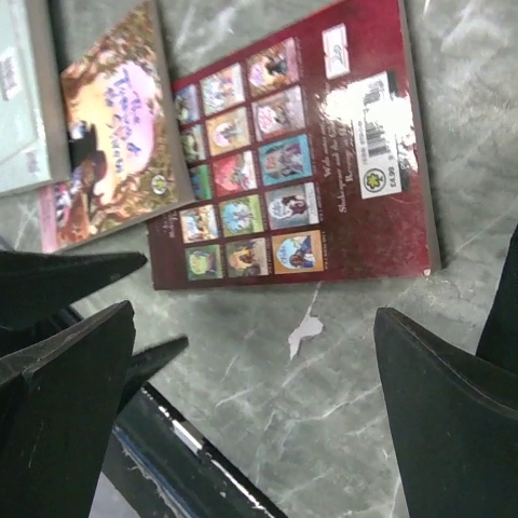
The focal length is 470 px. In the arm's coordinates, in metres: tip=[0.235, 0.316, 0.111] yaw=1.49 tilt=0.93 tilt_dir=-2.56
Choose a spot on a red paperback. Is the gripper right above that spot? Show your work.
Red paperback: pixel (311, 213)
Going straight down, the gripper lands at: (379, 271)
Gap right in the image ≈ -0.039 m
Gap up in the image ≈ 0.024 m
Image right, in the arm's axes = (cos(yaw), sin(yaw)) = (cos(1.49), sin(1.49)) = (0.081, 0.997)
Image up, in the arm's axes = (-sin(yaw), cos(yaw)) = (-0.997, 0.081)
Move = gap right × image right + gap up × image up = -0.039 × (0.081, 0.997) + 0.024 × (-0.997, 0.081) = (-0.027, -0.037) m
Target = tip + move = (0.235, 0.316) + (-0.027, -0.037) = (0.208, 0.279) m
Length of the move = √((-0.027)² + (-0.037)²) = 0.046 m
Lined up (within 0.02 m)? 0.046 ≥ 0.02, so no
